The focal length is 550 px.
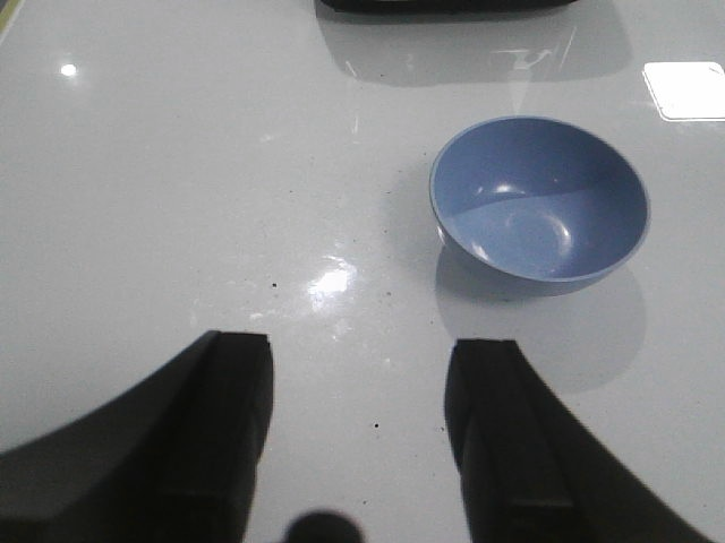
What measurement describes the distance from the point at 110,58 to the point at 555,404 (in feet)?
1.792

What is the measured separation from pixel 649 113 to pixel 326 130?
0.270m

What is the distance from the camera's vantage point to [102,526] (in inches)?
2.60

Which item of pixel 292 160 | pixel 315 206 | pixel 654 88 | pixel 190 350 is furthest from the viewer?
pixel 654 88

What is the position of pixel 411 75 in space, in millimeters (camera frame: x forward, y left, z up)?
(503, -44, 155)

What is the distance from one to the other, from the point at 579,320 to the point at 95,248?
336mm

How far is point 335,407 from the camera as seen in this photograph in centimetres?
33.2

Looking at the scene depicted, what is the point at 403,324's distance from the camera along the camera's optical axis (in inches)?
14.24

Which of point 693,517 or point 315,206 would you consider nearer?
point 693,517

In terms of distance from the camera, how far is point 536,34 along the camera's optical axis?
1.747 ft

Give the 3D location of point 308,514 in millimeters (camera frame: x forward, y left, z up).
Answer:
(300, 29, -144)

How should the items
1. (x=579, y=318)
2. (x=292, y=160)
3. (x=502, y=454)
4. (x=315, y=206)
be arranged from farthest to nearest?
(x=292, y=160)
(x=315, y=206)
(x=579, y=318)
(x=502, y=454)

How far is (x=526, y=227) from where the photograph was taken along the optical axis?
1.312 ft

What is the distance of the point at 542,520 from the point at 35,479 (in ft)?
0.205

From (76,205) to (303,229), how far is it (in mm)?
174

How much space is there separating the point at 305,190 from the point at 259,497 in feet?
0.714

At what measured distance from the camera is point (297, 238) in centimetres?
40.2

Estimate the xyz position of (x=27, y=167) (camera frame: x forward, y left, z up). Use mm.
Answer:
(445, 266, 62)

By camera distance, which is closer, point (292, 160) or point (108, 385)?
point (108, 385)

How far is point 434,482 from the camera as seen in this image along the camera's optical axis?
1.009 ft

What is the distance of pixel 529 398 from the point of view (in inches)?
3.70

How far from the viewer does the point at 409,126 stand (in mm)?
466

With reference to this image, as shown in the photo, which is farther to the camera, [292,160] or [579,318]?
[292,160]
